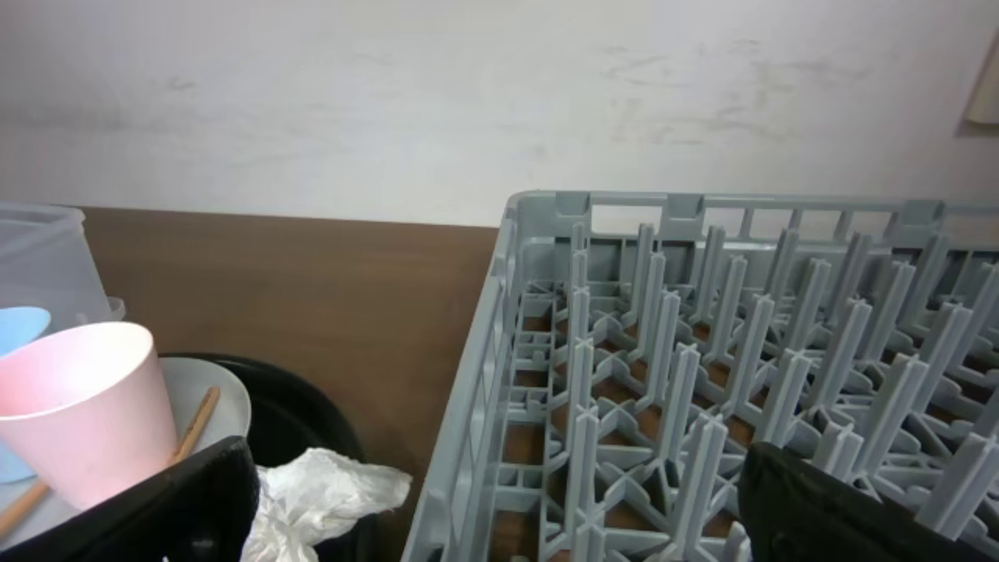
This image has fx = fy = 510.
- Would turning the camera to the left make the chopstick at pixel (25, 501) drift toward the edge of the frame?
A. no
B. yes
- A
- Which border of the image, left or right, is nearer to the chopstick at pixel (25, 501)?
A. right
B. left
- B
